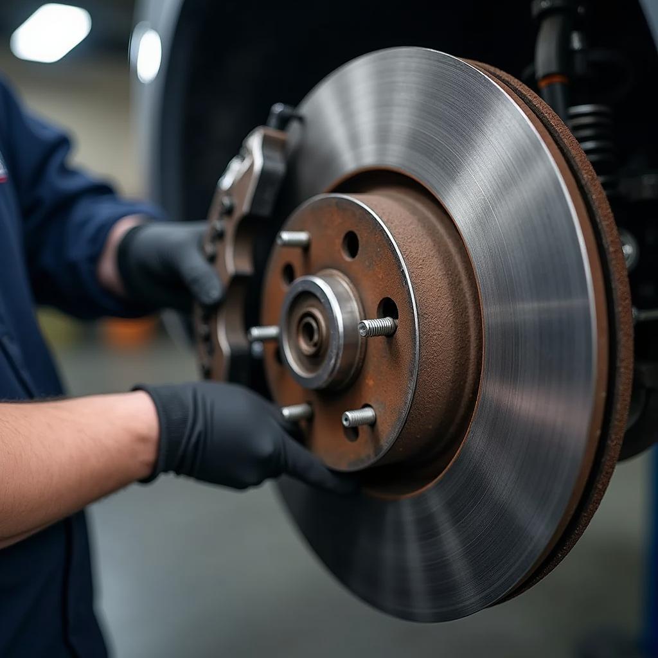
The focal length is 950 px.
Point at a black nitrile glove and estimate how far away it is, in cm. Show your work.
Position in the image: (230, 439)
Edge pixels: (137, 387), (355, 484)
Size in pixels = √((355 - 137)² + (484 - 387)²) = 239 px
Physical size ≈ 15.2 cm
Distance = focal length · physical size / size in pixels = 950 · 15.2 / 239 = 60.4 cm
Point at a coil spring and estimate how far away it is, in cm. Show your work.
Position in the image: (597, 141)
Edge pixels: (584, 105), (614, 194)
Size in pixels = √((614 - 584)² + (194 - 105)²) = 94 px
Physical size ≈ 5.9 cm
Distance = focal length · physical size / size in pixels = 950 · 5.9 / 94 = 59.6 cm
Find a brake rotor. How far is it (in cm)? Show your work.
Position in the image: (459, 336)
Edge pixels: (428, 52), (467, 612)
Size in pixels = √((467 - 428)² + (612 - 52)²) = 561 px
Physical size ≈ 30.4 cm
Distance = focal length · physical size / size in pixels = 950 · 30.4 / 561 = 51.5 cm
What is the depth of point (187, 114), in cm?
83.1
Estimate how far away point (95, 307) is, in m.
0.850
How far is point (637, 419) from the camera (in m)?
0.581
